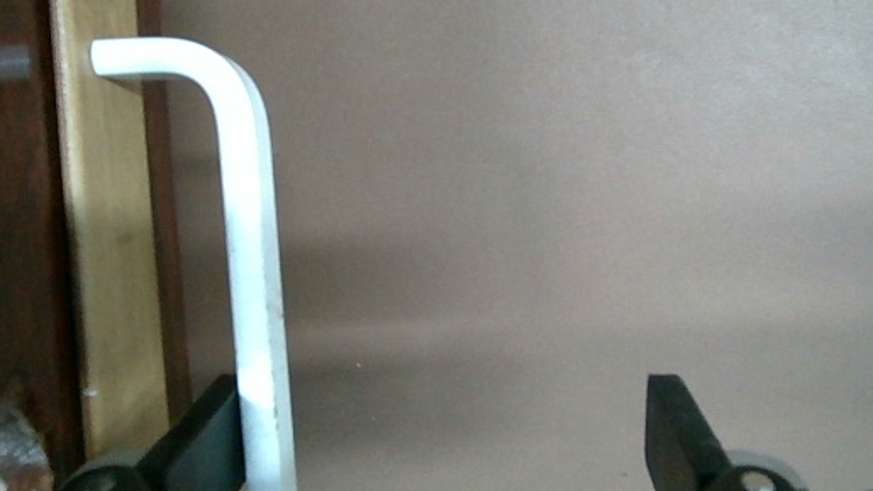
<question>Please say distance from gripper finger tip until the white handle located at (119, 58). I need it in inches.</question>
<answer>Estimated at 4.5 inches.</answer>
